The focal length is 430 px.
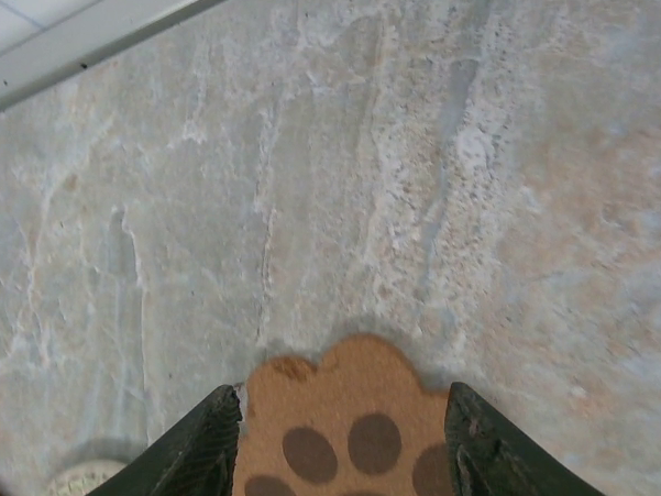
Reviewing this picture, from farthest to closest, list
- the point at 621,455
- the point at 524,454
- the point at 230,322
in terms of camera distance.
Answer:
1. the point at 230,322
2. the point at 621,455
3. the point at 524,454

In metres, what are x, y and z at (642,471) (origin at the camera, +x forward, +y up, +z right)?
(0.140, -0.074, 0.103)

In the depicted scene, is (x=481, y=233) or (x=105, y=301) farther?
(x=105, y=301)

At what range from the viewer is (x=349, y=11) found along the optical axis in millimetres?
164

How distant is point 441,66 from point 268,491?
17.7 cm

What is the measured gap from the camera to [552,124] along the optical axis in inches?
5.71

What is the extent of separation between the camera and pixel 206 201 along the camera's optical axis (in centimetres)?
18.4

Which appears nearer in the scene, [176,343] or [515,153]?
[515,153]

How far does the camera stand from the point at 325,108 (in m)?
0.168

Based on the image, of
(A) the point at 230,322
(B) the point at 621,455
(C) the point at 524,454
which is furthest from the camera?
(A) the point at 230,322

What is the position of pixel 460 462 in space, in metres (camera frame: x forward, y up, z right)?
(0.082, -0.041, 0.025)

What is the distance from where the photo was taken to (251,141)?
17.7 cm

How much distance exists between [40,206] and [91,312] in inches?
2.36

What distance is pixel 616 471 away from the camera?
14.2cm

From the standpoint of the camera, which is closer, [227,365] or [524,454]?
[524,454]

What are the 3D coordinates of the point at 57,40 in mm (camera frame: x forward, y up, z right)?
(223, 108, -142)

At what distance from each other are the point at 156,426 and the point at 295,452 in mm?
70

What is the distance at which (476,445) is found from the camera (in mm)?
72

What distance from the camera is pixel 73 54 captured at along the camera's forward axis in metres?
0.218

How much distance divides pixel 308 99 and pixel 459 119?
5.8 cm

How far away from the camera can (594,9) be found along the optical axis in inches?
5.54

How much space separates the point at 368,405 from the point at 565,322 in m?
0.075

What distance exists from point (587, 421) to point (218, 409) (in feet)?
0.424
